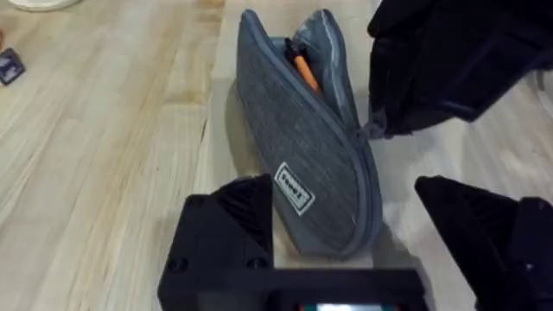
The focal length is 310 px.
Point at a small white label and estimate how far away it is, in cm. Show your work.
Position in the image: (300, 197)
Opposite edges: (276, 172), (309, 207)
Apparent span = √((309 - 276)² + (207 - 172)²) = 48 px
Actual span ≈ 3.8 cm
Depth = focal length × actual span / apparent span = 310 × 3.8 / 48 = 24.5 cm
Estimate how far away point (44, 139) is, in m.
0.29
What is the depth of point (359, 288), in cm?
8.2
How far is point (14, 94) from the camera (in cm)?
31.4
